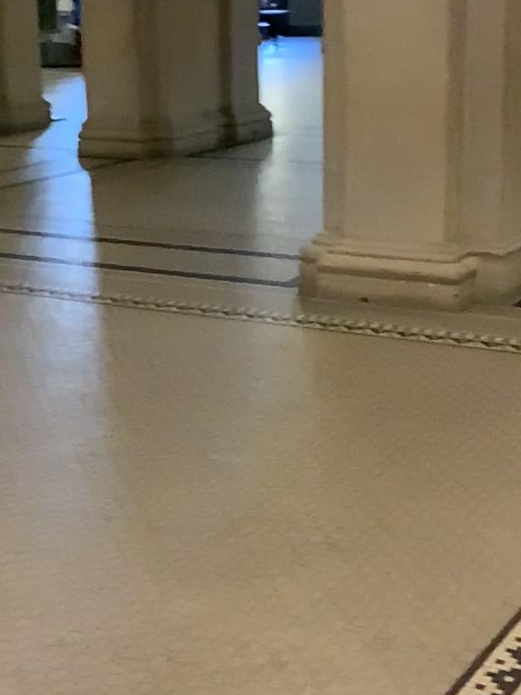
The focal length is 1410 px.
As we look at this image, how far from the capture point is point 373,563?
370cm

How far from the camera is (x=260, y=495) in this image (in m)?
4.16

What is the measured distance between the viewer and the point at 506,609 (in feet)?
11.3

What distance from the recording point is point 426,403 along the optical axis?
16.3 feet

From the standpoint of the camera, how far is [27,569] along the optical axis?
367 centimetres

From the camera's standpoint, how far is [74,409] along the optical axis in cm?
494
